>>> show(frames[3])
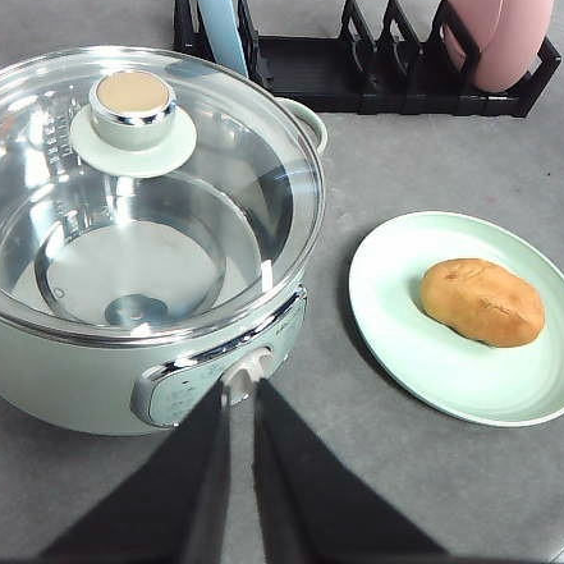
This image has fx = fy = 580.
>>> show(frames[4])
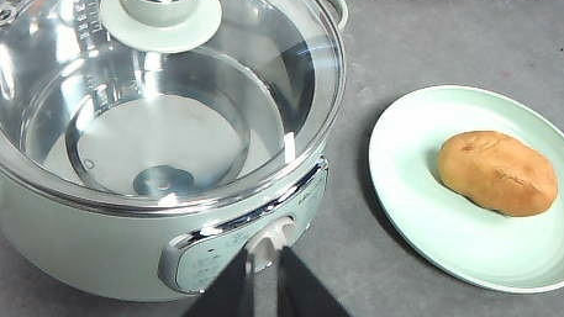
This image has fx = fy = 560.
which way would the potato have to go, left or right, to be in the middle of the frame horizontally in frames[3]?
left

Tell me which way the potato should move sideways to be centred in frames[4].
left

